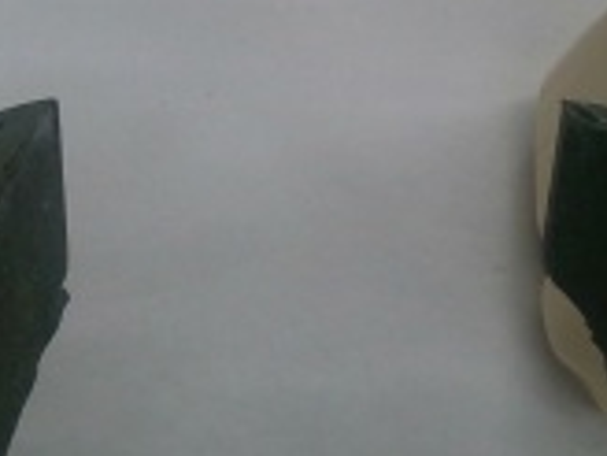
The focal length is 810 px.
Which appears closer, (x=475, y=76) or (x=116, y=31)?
(x=116, y=31)

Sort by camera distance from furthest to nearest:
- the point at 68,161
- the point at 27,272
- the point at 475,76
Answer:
the point at 475,76 → the point at 68,161 → the point at 27,272

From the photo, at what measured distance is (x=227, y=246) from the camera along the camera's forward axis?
0.150 metres

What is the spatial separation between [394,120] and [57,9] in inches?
2.98

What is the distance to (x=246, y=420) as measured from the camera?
5.42 inches

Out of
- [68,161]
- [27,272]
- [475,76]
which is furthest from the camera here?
[475,76]

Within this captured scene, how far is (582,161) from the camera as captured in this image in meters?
0.100

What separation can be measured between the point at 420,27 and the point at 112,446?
115mm

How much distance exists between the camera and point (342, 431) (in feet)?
0.464

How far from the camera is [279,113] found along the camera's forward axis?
0.546 feet

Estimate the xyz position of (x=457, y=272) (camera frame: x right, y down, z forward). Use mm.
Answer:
(29, 8, 161)

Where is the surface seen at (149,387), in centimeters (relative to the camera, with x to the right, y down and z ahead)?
(-2.6, 2.6, 13.5)

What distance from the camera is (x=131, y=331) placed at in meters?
0.138

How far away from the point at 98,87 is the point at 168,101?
0.014 meters

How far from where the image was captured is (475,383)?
0.500 ft

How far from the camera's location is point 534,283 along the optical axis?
16.5 cm

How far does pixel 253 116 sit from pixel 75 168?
38 millimetres

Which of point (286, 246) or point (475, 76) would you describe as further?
point (475, 76)

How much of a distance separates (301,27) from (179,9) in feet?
0.091

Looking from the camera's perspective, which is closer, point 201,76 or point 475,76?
point 201,76

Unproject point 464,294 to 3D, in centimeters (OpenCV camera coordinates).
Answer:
(3.0, 1.2, 16.0)

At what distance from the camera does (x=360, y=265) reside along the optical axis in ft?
0.513

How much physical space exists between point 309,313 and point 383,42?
6.9 centimetres
